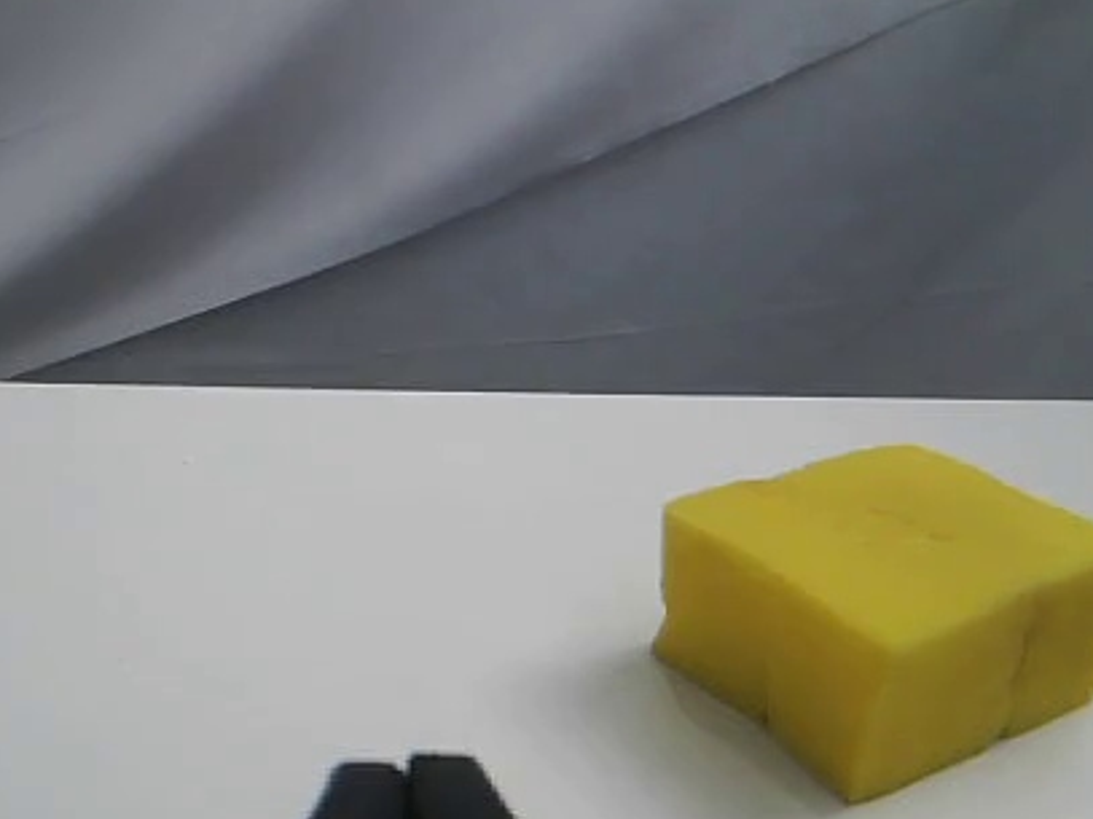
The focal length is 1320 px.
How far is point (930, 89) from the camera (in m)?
1.19
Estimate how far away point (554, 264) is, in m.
1.22
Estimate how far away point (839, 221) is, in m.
1.24
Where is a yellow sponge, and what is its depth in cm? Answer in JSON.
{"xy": [898, 610], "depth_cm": 39.2}
